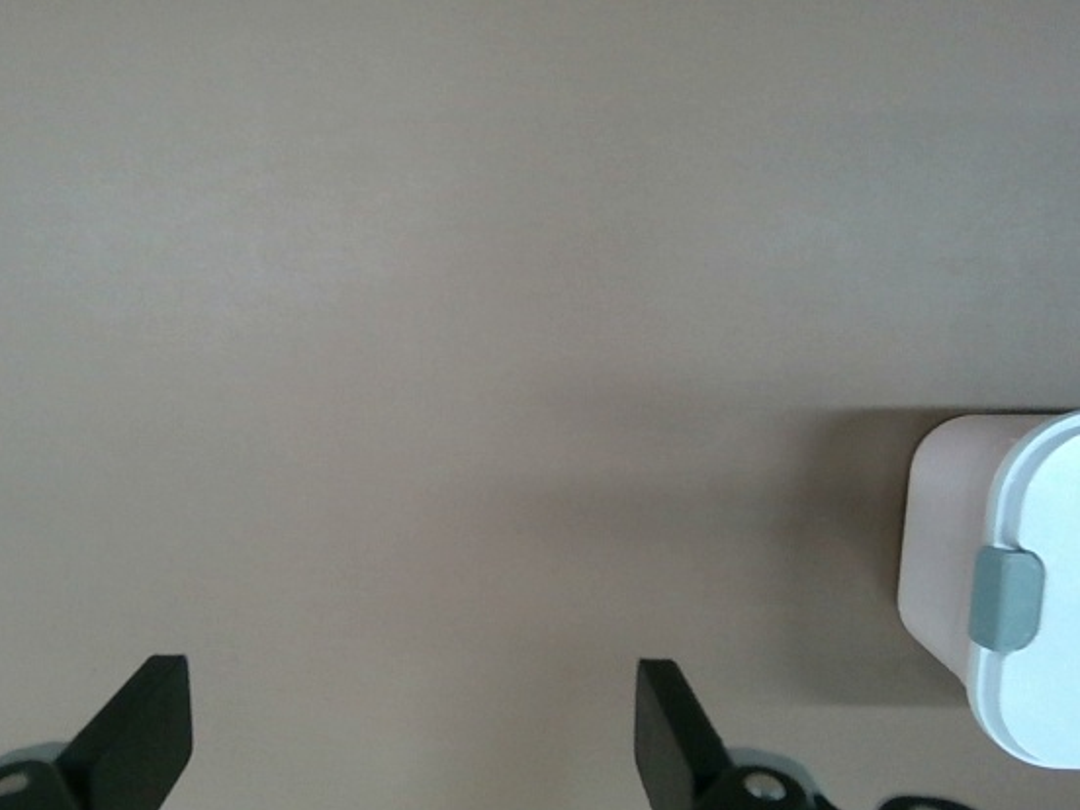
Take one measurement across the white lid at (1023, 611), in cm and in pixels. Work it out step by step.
Physical size ~ 20.8 cm
Edge pixels: (1023, 439), (1023, 758)
Apparent size = 758 - 439 = 319 px
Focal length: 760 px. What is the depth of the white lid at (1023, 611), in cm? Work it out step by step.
Distance = focal length * physical size / apparent size = 760 * 20.8 / 319 = 49.6 cm
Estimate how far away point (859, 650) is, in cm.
62.6
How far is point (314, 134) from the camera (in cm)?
56.9
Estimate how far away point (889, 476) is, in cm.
60.6
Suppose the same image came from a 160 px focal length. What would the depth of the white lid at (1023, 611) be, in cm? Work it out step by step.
Distance = focal length * physical size / apparent size = 160 * 20.8 / 319 = 10.4 cm
